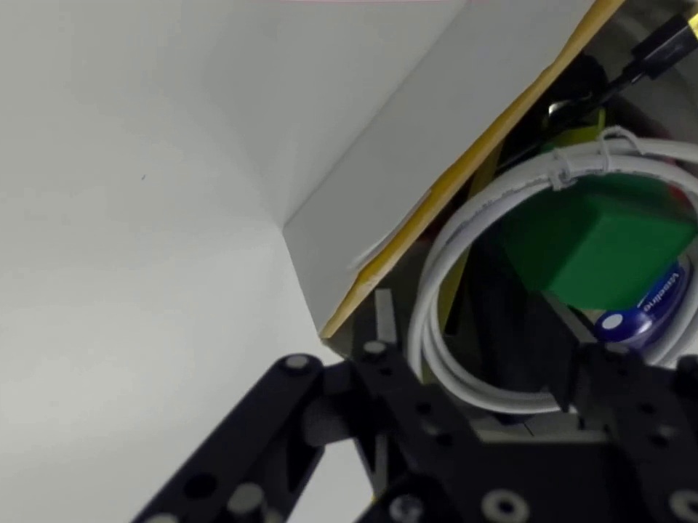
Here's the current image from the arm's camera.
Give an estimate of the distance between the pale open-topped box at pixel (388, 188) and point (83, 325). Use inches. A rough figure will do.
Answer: 7 inches
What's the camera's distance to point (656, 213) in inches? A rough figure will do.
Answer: 7 inches
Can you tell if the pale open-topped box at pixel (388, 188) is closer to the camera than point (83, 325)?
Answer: yes
